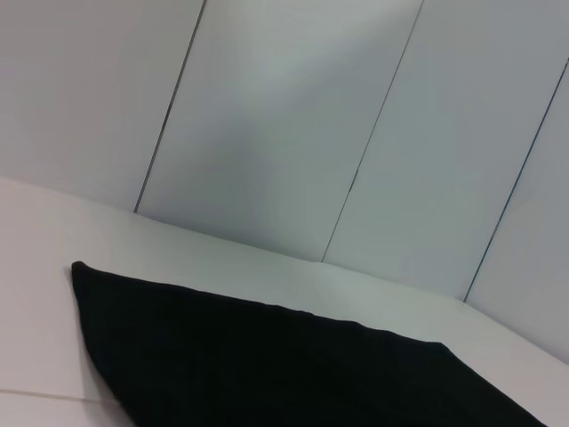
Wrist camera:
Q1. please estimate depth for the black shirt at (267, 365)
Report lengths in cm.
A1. Around 50.8 cm.

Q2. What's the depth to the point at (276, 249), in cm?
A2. Around 103.5 cm.

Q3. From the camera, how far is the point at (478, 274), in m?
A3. Around 1.225 m.

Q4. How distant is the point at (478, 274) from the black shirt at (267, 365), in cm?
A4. Around 85.2 cm.

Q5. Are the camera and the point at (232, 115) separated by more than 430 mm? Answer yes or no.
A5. Yes.

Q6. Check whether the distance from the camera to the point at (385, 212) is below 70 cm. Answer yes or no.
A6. No.

